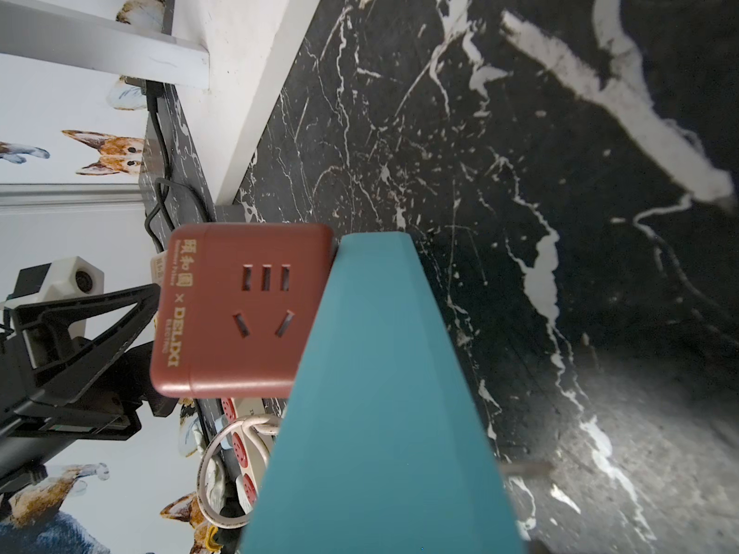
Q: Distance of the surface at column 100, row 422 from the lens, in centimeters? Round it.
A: Its depth is about 22 centimeters.
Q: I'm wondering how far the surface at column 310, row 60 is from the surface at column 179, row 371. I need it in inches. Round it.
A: Estimated: 7 inches.
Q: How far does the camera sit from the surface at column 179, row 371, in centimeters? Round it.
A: The camera is 9 centimeters from the surface at column 179, row 371.
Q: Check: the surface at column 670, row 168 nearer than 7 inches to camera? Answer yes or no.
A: Yes
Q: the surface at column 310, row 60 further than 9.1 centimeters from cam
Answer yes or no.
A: Yes
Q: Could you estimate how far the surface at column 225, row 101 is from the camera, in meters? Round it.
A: The depth is 0.24 meters.
